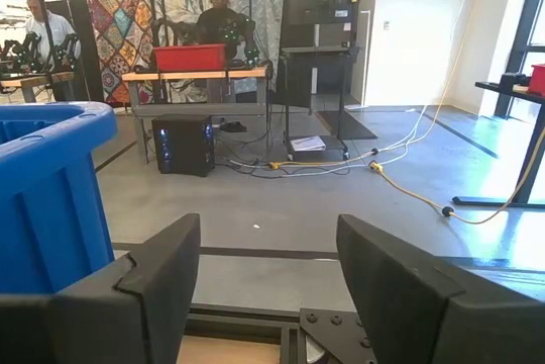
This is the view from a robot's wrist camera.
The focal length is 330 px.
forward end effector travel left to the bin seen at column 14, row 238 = 3 centimeters.
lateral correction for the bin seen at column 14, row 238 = Left by 11 centimeters.
